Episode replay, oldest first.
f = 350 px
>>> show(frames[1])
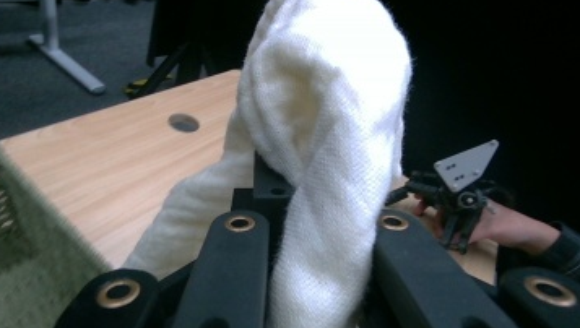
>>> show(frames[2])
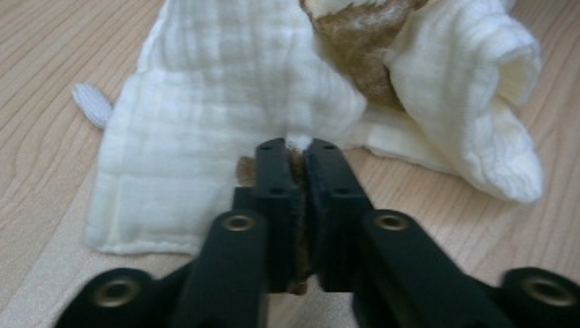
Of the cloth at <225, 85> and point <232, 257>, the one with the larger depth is the cloth at <225, 85>.
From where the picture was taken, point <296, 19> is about 3.7 inches away.
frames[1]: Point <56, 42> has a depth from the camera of 63.0 inches.
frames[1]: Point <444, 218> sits 20.8 inches from the camera.
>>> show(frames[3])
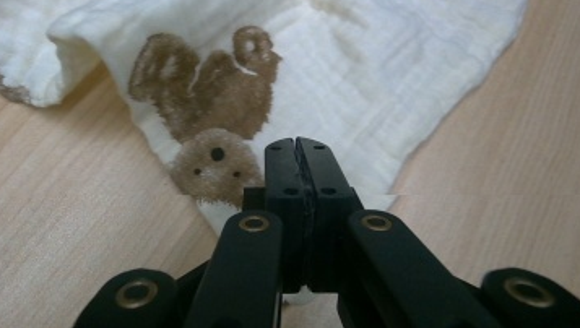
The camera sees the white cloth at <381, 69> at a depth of 6.0 inches.
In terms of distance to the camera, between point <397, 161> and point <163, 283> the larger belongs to point <397, 161>.
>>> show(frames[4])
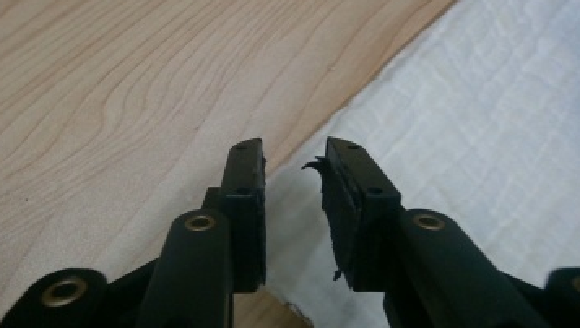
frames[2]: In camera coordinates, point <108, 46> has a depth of 5.5 inches.
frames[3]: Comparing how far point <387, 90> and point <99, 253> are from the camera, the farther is point <387, 90>.
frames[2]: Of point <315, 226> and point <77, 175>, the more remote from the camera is point <77, 175>.
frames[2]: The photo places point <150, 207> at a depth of 4.2 inches.
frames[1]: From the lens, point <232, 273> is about 2.4 inches away.
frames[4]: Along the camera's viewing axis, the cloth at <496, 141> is 5.9 inches out.
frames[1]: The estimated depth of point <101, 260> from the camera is 8.6 inches.
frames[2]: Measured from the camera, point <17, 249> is 4.1 inches away.
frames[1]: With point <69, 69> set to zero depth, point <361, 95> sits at -57.8 inches.
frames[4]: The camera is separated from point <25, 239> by 4.5 inches.
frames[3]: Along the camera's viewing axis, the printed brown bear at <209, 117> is 4.8 inches out.
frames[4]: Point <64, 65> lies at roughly 5.5 inches from the camera.
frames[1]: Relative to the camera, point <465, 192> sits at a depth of 18.9 inches.
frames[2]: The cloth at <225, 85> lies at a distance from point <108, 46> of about 2.9 inches.
